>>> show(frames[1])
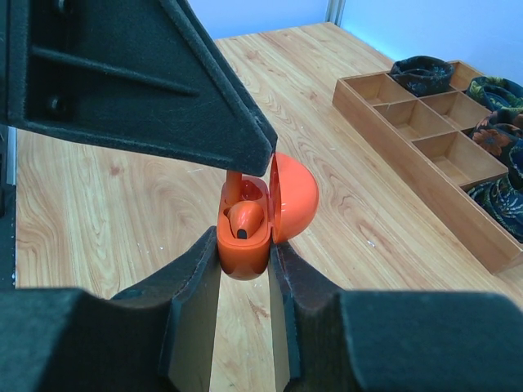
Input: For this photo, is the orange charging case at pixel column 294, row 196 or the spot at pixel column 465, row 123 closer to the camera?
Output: the orange charging case at pixel column 294, row 196
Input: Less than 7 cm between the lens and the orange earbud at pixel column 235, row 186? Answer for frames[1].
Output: no
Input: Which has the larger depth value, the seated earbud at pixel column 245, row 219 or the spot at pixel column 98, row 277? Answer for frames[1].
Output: the spot at pixel column 98, row 277
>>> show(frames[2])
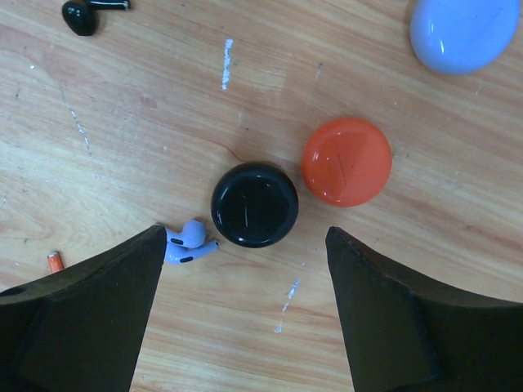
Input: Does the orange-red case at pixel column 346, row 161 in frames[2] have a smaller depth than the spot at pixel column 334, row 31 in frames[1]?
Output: yes
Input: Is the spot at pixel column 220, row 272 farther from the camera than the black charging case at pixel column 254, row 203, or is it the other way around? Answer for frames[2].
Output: the spot at pixel column 220, row 272
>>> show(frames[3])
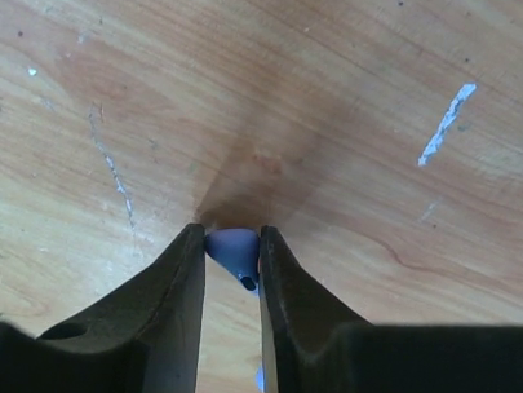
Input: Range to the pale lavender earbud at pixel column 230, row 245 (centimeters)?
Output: around 14.3 cm
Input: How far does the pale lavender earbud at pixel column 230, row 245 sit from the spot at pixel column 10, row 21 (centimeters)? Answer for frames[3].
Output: around 7.9 cm
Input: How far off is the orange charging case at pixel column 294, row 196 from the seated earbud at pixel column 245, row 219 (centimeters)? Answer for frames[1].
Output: around 2.0 cm
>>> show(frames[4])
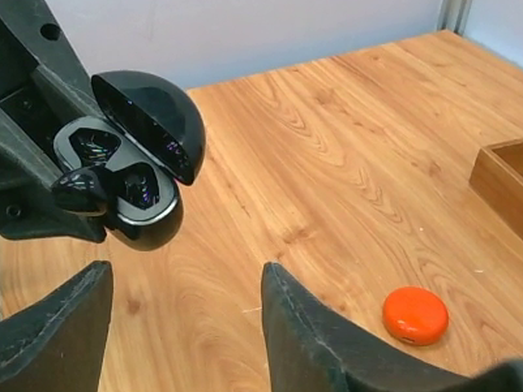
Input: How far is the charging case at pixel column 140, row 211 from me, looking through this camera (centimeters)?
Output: around 14.2 cm
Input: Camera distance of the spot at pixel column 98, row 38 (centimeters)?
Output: around 65.6 cm
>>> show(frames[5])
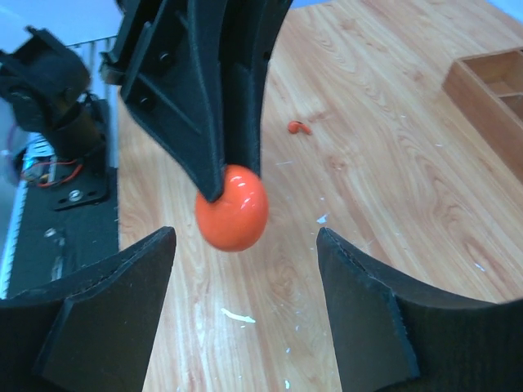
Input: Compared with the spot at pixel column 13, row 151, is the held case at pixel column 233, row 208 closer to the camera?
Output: yes
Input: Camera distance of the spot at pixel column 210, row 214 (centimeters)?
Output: around 17.4 cm
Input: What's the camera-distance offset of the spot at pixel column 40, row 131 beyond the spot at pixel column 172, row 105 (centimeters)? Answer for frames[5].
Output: around 19.5 cm
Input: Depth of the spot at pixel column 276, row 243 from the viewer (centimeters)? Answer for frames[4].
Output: around 48.8 cm
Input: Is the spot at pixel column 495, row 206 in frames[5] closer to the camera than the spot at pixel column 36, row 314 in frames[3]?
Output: no
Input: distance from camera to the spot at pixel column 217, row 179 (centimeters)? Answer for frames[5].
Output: around 16.6 cm
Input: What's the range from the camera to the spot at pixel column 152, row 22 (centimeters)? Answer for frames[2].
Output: around 16.5 cm
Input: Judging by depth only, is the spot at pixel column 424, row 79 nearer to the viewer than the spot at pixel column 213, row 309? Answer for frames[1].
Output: no
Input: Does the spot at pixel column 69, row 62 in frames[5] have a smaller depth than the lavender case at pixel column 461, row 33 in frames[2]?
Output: no
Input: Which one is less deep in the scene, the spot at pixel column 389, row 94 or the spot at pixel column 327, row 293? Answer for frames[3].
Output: the spot at pixel column 327, row 293
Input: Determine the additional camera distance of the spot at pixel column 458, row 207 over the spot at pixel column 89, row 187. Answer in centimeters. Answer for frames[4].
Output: around 39.2 cm
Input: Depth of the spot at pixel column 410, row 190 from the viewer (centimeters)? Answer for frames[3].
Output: around 14.5 cm
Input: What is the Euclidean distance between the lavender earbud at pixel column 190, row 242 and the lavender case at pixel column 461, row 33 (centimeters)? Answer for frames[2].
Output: around 17.7 cm
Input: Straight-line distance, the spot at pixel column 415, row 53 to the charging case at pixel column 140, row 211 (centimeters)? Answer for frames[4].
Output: around 72.9 cm
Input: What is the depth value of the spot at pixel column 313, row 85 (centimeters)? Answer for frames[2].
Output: around 17.6 cm
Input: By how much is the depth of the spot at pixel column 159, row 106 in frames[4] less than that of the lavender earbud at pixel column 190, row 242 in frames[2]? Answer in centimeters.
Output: 4.0 cm
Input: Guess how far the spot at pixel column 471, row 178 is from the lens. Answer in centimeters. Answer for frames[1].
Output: around 42.8 cm
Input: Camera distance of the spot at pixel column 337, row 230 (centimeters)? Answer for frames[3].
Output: around 15.5 cm
